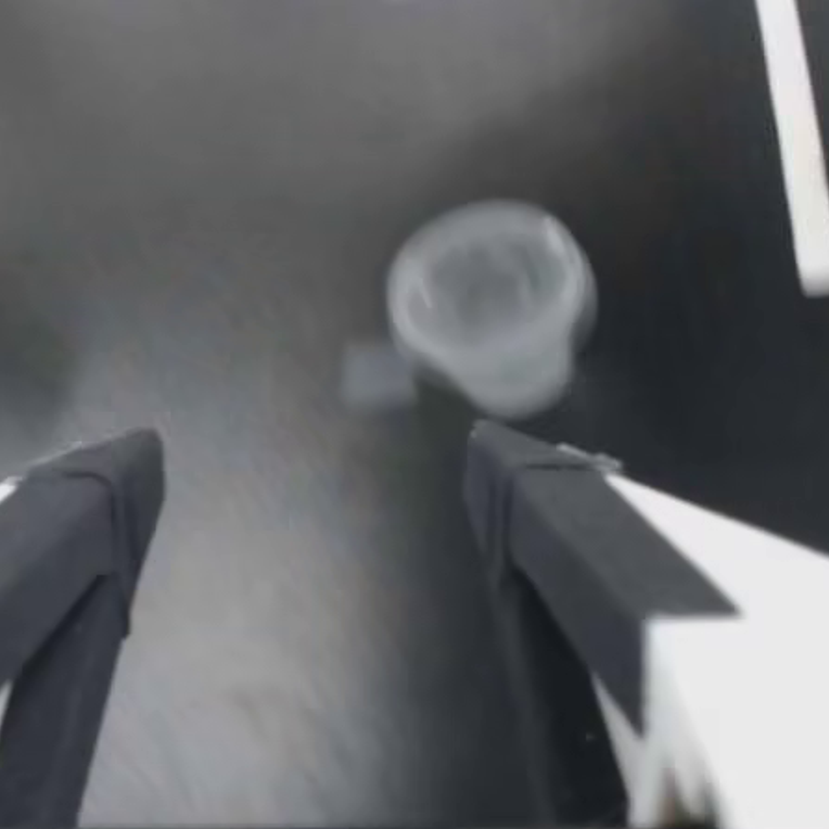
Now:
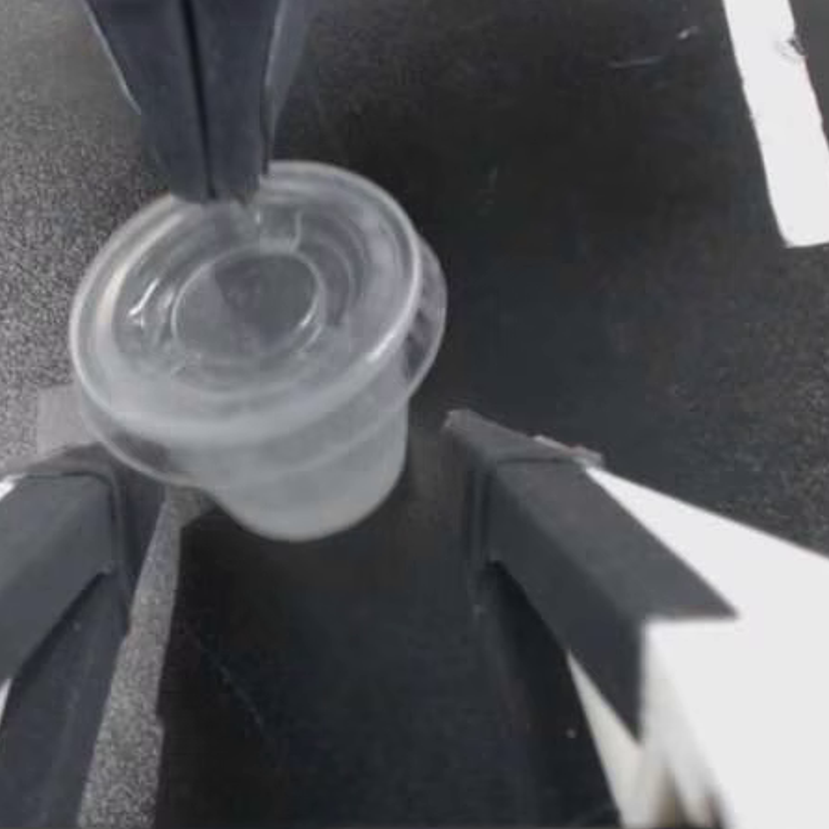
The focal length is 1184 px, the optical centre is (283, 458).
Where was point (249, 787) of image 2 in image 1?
[450, 546]
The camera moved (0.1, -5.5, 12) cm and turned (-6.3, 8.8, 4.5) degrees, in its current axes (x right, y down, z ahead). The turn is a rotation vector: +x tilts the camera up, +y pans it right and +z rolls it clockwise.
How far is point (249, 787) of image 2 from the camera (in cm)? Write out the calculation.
In image 1: (450, 546)
Lens distortion: small
Corrected for the turn = (450, 546) rotated by (6.3, -8.8, -4.5) degrees = (268, 409)
Shift in y = 409 - 787 = -378 px
Pixels from centre = 409 - 458 = -49 px
Depth = (focal length × move down - pixels from centre × move ahead) / shift = (1184 × (-5.5) - (-49) × 12) / (-378) = (-6512 - (-588)) / (-378) = -5924 / (-378) = 15.7 cm
